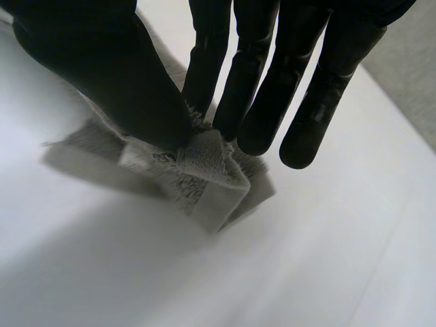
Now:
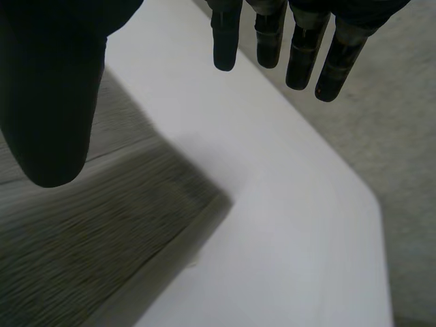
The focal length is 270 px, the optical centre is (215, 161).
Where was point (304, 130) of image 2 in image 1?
[384, 111]
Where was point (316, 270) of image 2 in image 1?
[358, 275]
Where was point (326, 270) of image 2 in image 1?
[371, 276]
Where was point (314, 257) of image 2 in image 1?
[358, 261]
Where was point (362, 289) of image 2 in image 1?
[417, 305]
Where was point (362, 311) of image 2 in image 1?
out of view
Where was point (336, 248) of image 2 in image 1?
[392, 254]
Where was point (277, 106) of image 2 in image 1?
[353, 82]
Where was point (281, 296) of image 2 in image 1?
[307, 295]
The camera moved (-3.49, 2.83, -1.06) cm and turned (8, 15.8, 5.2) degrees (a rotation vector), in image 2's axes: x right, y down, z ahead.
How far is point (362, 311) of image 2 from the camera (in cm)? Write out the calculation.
In image 1: out of view, so can't triangulate
Estimated depth: about 34.7 cm
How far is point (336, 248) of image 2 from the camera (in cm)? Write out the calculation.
In image 1: (392, 254)
Lens distortion: small
With the camera's turn undone = (392, 254) rotated by (-8, -15.8, -5.2) degrees = (314, 271)
Disparity in y = 271 - 248 = 23 px
Pixels from centre = 271 - 161 = 110 px
Depth = (focal length * move down - pixels from centre * move ahead) / disparity = (270 * 2.83 - 110 * (-1.06)) / 23 = (764.1 - (-116.6)) / 23 = 880.7 / 23 = 38.3 cm
